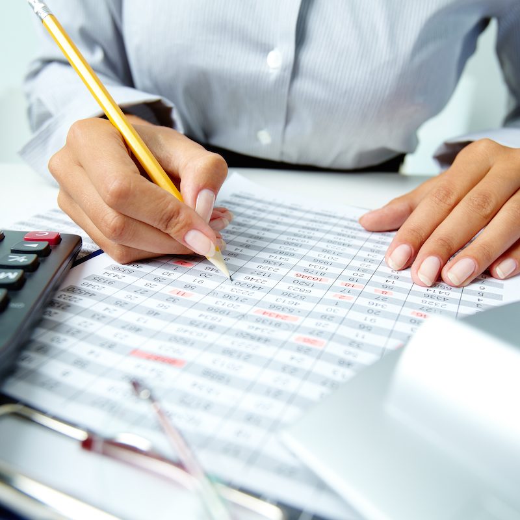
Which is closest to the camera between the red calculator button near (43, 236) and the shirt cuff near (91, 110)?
the red calculator button
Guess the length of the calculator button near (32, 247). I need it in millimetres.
about 16 millimetres
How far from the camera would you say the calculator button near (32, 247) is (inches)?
about 12.3 inches
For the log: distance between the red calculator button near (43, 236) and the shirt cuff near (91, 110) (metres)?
about 0.128 metres
